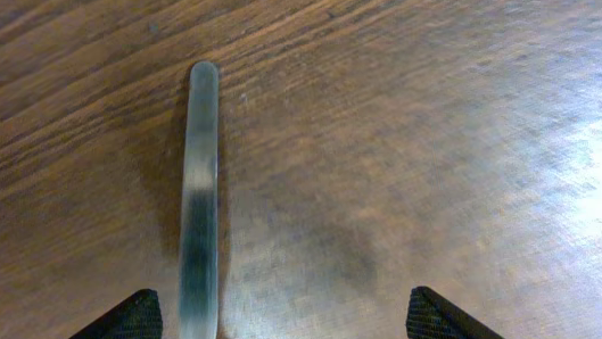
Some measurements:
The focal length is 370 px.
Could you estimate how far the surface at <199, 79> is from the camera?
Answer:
0.09 metres
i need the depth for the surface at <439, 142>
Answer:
0.10 metres
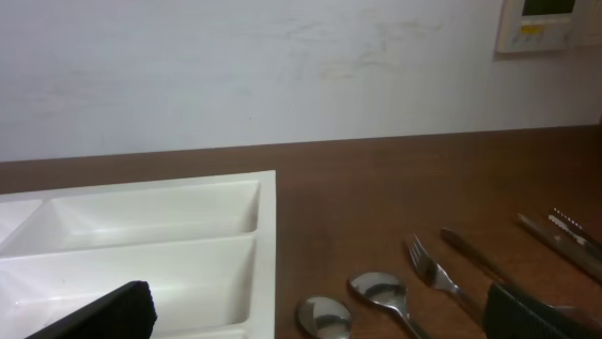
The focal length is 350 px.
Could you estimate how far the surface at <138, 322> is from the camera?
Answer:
0.09 metres
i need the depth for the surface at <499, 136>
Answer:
0.60 metres
